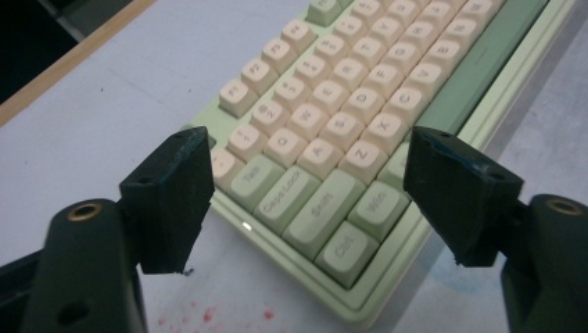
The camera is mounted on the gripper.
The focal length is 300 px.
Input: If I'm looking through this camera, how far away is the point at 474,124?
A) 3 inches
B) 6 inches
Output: B
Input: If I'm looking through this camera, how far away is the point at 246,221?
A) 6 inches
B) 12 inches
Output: A
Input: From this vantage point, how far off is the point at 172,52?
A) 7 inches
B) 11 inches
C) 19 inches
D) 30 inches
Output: B
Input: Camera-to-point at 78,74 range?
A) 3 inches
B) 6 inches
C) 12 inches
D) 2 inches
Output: C
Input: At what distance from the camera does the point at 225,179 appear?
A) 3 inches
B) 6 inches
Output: B
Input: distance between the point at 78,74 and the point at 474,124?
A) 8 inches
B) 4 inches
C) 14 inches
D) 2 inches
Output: C
